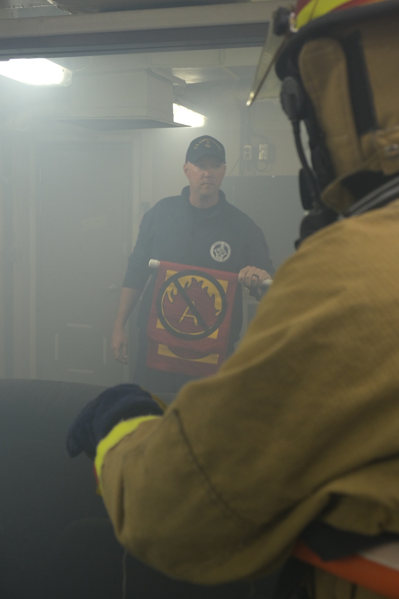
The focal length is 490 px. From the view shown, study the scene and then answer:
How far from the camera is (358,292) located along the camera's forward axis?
0.47m

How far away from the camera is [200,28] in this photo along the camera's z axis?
1.57 m

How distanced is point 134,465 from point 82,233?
6.20 feet

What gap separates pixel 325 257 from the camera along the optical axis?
51 centimetres

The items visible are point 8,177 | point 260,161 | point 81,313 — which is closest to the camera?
point 260,161

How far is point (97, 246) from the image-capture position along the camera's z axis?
2387 mm

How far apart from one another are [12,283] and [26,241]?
298mm

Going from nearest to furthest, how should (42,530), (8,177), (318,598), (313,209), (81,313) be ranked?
(318,598), (313,209), (42,530), (81,313), (8,177)

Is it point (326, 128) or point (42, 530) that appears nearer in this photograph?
point (326, 128)

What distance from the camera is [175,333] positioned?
204 cm

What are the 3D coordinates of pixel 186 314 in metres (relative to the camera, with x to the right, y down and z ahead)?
(-0.05, 0.06, 2.02)

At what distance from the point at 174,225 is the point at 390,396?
5.50 feet

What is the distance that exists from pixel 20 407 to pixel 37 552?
49 cm

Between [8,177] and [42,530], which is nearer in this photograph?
[42,530]

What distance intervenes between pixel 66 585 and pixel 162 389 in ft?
2.63

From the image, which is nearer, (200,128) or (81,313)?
(200,128)

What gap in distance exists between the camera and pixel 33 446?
1765 millimetres

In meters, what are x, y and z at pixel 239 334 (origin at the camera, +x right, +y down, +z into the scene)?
(0.16, 0.14, 2.01)

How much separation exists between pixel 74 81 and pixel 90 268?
2.78 feet

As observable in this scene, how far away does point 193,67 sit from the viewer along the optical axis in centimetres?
209

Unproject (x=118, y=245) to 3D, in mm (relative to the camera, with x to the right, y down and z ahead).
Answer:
(-383, -255, 2330)

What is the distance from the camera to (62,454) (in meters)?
1.72

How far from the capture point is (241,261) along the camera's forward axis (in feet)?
6.50
